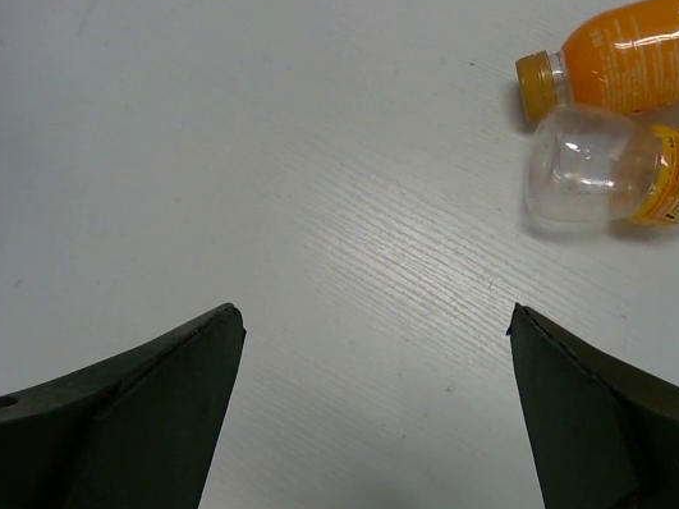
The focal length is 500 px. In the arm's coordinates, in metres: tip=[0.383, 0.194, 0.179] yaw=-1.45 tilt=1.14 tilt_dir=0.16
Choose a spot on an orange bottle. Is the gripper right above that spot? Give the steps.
Orange bottle: pixel (670, 49)
Spot straight below the gripper: (408, 355)
Offset right in the image ≈ 0.144 m
Offset up in the image ≈ 0.155 m
Image right, in the arm's axes = (cos(yaw), sin(yaw)) = (cos(-1.45), sin(-1.45)) = (0.121, -0.993)
Image up, in the arm's axes = (-sin(yaw), cos(yaw)) = (0.993, 0.121)
Move = offset right × image right + offset up × image up = 0.144 × (0.121, -0.993) + 0.155 × (0.993, 0.121) = (0.171, -0.124) m
Goal = tip + move = (0.383, 0.194) + (0.171, -0.124) = (0.554, 0.070) m
Length of the move = √(0.171² + (-0.124)²) = 0.211 m
Lined up (within 0.02 m)? 0.211 ≥ 0.02, so no
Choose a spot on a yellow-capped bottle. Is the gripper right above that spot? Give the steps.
Yellow-capped bottle: pixel (602, 168)
Spot straight below the gripper: (408, 355)
Offset right in the image ≈ 0.106 m
Offset up in the image ≈ 0.093 m
Image right, in the arm's axes = (cos(yaw), sin(yaw)) = (cos(-1.45), sin(-1.45)) = (0.121, -0.993)
Image up, in the arm's axes = (-sin(yaw), cos(yaw)) = (0.993, 0.121)
Move = offset right × image right + offset up × image up = 0.106 × (0.121, -0.993) + 0.093 × (0.993, 0.121) = (0.105, -0.094) m
Goal = tip + move = (0.383, 0.194) + (0.105, -0.094) = (0.488, 0.100) m
Length of the move = √(0.105² + (-0.094)²) = 0.141 m
Lined up (within 0.02 m)? 0.141 ≥ 0.02, so no
